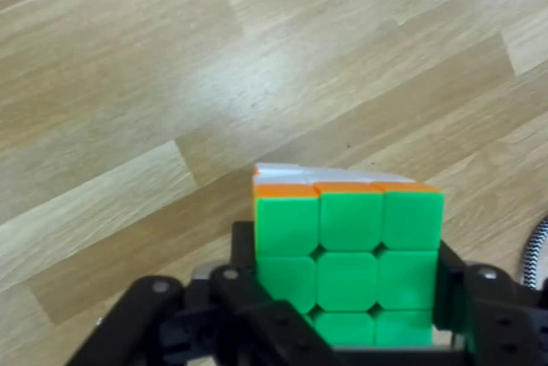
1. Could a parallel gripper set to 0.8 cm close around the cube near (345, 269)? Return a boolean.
False
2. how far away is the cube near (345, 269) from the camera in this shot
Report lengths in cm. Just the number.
14.0
